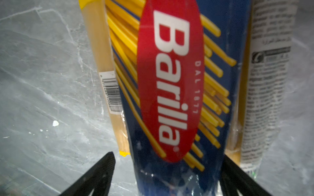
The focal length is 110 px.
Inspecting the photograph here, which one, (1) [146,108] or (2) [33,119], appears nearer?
(1) [146,108]

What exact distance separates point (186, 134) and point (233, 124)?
1.98 inches

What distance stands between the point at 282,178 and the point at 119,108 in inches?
8.34

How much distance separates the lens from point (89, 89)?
0.457 feet

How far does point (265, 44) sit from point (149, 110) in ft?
0.261

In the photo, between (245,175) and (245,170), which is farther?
(245,170)

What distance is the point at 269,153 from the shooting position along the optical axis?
0.129 metres

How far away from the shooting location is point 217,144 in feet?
0.218

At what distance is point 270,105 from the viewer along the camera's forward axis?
0.080 meters

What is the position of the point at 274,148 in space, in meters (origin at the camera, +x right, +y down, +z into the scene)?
(0.126, 0.058, 0.126)

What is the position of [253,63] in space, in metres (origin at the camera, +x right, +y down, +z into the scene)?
(0.057, -0.019, 0.071)

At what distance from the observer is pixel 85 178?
64 millimetres

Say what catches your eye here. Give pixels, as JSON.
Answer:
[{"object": "clear bag", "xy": [265, 84]}]

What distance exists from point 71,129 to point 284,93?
0.268 meters

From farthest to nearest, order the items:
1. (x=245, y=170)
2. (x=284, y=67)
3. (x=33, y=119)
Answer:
(x=33, y=119) → (x=245, y=170) → (x=284, y=67)

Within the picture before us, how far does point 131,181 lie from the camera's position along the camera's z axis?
0.182 metres

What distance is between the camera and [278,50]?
68 mm

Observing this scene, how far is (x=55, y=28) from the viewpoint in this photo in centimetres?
12.1
